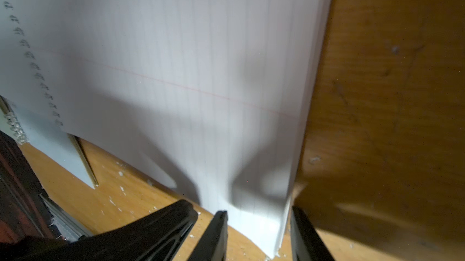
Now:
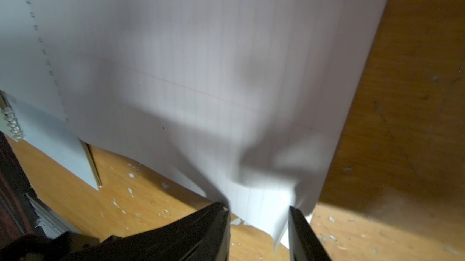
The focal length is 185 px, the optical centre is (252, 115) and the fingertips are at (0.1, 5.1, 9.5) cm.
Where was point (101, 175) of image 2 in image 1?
[97, 174]
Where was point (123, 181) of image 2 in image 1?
[114, 179]
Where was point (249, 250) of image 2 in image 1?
[233, 246]
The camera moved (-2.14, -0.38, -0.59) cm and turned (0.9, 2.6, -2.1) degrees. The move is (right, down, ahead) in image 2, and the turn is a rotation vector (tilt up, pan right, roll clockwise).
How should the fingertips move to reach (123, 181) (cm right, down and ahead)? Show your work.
Match in image 1: (114, 179)
Lens distortion: small
With the camera's turn undone = (114, 179) rotated by (-0.9, -2.6, 2.1) degrees = (97, 179)
Parallax in x = 97 - 123 = -26 px
Pixels from centre = 97 - 252 = -155 px
Depth = (focal length · move right - pixels from centre · move ahead) / parallax = (185 · (-2.14) - (-155) · (-0.59)) / (-26) = (-395.9 - 91.45) / (-26) = -487.35 / (-26) = 18.7 cm
Right of the camera ≈ -13.2 cm
Down from the camera ≈ 6.2 cm
Offset = (right, down, depth) - fingertips = (-13.2, 6.2, 18.7) - (0.1, 5.1, 9.5) = (-13.3, 1.1, 9.2) cm
Between the fingers? no
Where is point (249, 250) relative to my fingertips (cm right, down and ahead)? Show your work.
Match in image 1: (233, 246)
Lens distortion: small
With the camera's turn undone = (233, 246) rotated by (-0.9, -2.6, 2.1) degrees = (219, 250)
Parallax in x = 219 - 249 = -30 px
Pixels from centre = 219 - 252 = -33 px
Depth = (focal length · move right - pixels from centre · move ahead) / parallax = (185 · (-2.14) - (-33) · (-0.59)) / (-30) = (-395.9 - 19.47) / (-30) = -415.37 / (-30) = 13.8 cm
Right of the camera ≈ -0.2 cm
Down from the camera ≈ 9.4 cm
Offset = (right, down, depth) - fingertips = (-0.2, 9.4, 13.8) - (0.1, 5.1, 9.5) = (-0.3, 4.3, 4.3) cm
Between the fingers? no
